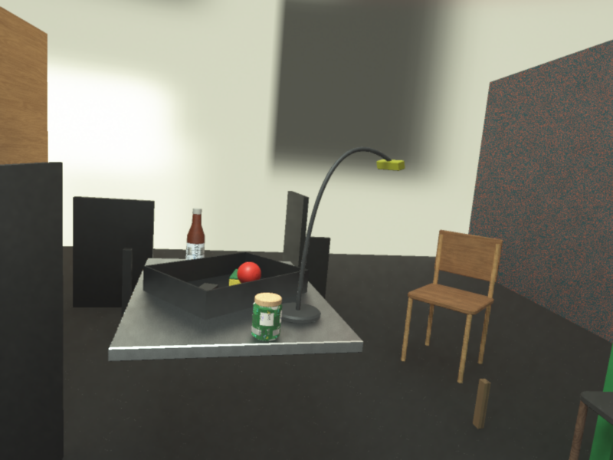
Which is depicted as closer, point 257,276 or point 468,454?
point 257,276

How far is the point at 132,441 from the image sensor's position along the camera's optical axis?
6.043ft

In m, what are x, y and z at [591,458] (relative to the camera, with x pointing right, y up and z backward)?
(1.213, -0.975, -1.836)

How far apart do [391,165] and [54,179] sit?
3.681 feet

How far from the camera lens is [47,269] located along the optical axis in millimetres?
1422

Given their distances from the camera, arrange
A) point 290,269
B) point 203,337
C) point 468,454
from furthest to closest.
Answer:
point 468,454, point 290,269, point 203,337

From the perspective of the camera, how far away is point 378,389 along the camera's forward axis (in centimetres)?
245.4

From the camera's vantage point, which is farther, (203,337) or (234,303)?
(234,303)

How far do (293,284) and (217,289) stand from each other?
0.297 metres

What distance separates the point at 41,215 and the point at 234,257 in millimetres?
619

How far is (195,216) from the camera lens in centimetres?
143.3

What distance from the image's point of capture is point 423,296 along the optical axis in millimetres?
2743

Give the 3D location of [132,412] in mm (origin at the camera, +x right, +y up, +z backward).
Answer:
(-825, -865, -2040)

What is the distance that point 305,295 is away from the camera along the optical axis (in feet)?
4.450

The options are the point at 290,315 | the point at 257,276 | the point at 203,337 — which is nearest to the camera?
the point at 203,337

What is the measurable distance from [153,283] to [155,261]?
418mm

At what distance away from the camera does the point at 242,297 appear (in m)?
1.173

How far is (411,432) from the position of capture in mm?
2073

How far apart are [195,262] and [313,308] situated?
0.447 metres

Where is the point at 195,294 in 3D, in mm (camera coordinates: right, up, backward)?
(-286, -166, -1106)

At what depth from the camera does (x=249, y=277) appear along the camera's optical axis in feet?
4.174

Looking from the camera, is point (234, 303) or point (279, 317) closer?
point (279, 317)

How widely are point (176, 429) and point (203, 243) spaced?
1014 millimetres
